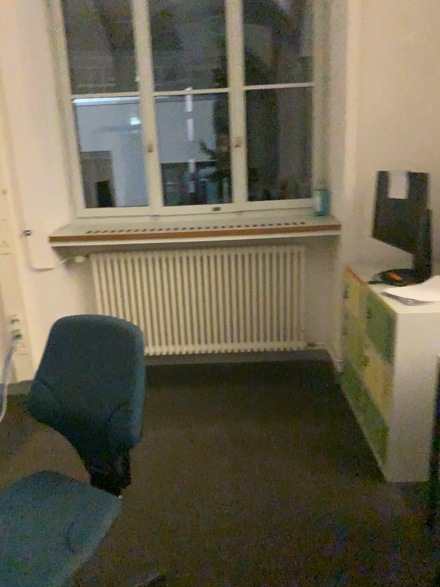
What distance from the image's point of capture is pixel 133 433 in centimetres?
139

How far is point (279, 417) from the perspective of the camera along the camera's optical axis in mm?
2768

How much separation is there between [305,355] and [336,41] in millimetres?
1971

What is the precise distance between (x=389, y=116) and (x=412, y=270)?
3.12 feet

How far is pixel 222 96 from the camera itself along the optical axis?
3.20m

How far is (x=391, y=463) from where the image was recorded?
87.9 inches

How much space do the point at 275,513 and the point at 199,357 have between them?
1.52 meters

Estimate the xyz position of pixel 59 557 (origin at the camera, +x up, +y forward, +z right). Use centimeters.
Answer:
(-66, 119, -39)

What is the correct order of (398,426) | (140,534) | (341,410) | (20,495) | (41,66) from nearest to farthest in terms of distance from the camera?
(20,495), (140,534), (398,426), (341,410), (41,66)

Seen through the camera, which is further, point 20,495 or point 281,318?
point 281,318

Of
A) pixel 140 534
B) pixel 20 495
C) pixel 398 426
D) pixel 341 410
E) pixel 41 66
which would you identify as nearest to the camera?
pixel 20 495

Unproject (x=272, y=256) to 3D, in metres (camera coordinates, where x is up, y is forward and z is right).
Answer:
(0.20, 3.25, 0.36)

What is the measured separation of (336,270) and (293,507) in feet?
4.85

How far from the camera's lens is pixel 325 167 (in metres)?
3.05

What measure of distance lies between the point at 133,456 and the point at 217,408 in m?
0.62

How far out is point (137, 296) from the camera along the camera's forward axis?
3305 millimetres

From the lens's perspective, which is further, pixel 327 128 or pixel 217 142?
pixel 217 142

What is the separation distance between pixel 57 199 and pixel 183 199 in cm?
84

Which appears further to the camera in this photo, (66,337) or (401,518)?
(401,518)

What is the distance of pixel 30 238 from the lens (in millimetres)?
2982

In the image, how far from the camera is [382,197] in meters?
2.62

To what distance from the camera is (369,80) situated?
8.82 ft

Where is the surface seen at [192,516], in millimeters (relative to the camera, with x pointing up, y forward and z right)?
(-956, 2037, -111)
